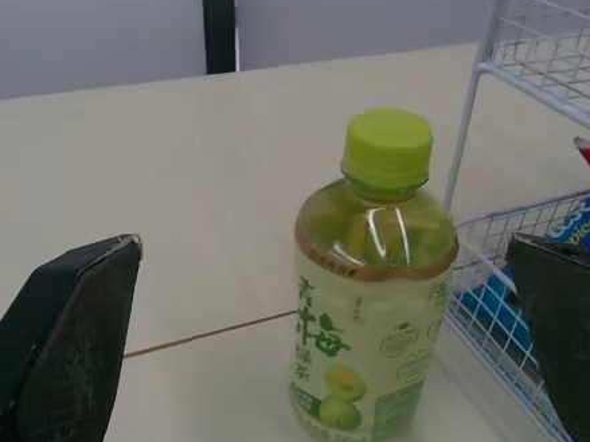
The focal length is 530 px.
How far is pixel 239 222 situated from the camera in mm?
397

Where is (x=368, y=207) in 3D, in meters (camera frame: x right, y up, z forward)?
(0.026, 0.005, 0.188)

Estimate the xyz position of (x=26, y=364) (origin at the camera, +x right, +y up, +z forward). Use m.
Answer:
(-0.031, -0.017, 0.060)

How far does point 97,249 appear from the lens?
3.44 inches

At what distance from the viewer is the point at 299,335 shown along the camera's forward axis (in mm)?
225

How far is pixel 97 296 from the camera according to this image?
78 mm

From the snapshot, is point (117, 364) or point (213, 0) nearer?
point (117, 364)

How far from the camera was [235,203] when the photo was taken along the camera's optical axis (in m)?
0.416

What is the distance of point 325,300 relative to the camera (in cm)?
19.9

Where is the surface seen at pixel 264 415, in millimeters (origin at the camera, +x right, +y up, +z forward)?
(-16, -100, 272)

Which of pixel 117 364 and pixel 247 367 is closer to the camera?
pixel 117 364

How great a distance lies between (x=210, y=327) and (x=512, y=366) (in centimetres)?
16.9

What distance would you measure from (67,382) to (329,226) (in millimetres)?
133

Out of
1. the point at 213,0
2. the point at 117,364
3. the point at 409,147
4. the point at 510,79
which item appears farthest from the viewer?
the point at 213,0

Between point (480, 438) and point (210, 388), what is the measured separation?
139 mm

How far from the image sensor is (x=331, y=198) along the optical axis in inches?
7.61

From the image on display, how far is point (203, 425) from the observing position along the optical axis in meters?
0.266

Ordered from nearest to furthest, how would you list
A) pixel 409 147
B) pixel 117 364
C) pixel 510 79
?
1. pixel 117 364
2. pixel 409 147
3. pixel 510 79

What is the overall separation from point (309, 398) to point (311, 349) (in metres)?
0.031

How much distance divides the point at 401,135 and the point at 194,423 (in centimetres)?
18.3

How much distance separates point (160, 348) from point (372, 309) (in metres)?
0.156

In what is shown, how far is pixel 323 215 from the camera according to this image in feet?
0.634
